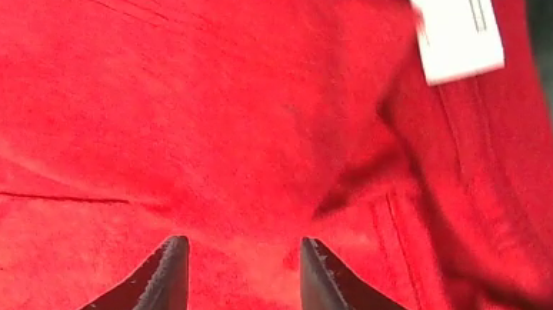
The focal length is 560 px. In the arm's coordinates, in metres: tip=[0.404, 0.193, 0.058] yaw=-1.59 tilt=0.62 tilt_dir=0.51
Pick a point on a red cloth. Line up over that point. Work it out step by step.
Red cloth: at (76, 47)
Going straight down, the gripper lands at: (270, 216)
Offset right in the picture: about -0.066 m
Offset up in the picture: about 0.049 m
Picture right, in the arm's axes = (cos(yaw), sin(yaw)) = (cos(-1.59), sin(-1.59)) = (-0.019, -1.000)
Picture up, in the arm's axes = (-sin(yaw), cos(yaw)) = (1.000, -0.019)
Move = offset right * picture right + offset up * picture up = -0.066 * (-0.019, -1.000) + 0.049 * (1.000, -0.019) = (0.050, 0.065) m
Goal = tip + move = (0.404, 0.193) + (0.050, 0.065) = (0.454, 0.258) m
Distance to move = sqrt(0.050^2 + 0.065^2) = 0.082 m
Lined up before the move (within 0.02 m)? 0.082 >= 0.02, so no
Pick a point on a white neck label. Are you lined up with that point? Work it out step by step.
White neck label: at (460, 43)
Going straight down, the gripper lands at: (270, 216)
Offset right in the picture: about 0.049 m
Offset up in the picture: about 0.052 m
Picture right, in the arm's axes = (cos(yaw), sin(yaw)) = (cos(-1.59), sin(-1.59)) = (-0.019, -1.000)
Picture up, in the arm's axes = (-sin(yaw), cos(yaw)) = (1.000, -0.019)
Move = offset right * picture right + offset up * picture up = 0.049 * (-0.019, -1.000) + 0.052 * (1.000, -0.019) = (0.051, -0.050) m
Goal = tip + move = (0.404, 0.193) + (0.051, -0.050) = (0.455, 0.143) m
Distance to move = sqrt(0.051^2 + (-0.050)^2) = 0.071 m
Lined up (within 0.02 m)? 0.071 >= 0.02, so no
